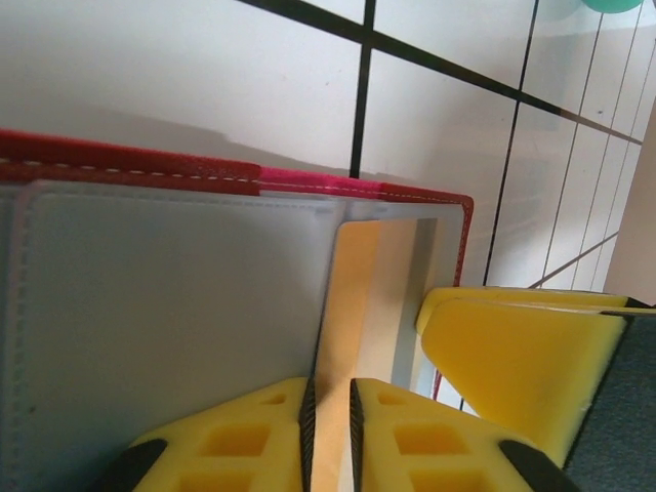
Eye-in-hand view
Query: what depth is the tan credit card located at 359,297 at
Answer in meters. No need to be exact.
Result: Around 0.11 m.
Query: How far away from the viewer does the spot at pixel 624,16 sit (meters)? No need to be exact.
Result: Around 0.26 m.
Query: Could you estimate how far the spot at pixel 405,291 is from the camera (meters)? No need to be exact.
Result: Around 0.12 m.
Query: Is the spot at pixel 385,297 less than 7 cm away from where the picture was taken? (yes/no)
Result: No.
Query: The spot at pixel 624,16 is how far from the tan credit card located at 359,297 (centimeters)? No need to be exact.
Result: Around 28 cm.
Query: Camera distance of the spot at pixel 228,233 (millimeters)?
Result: Around 72 mm.
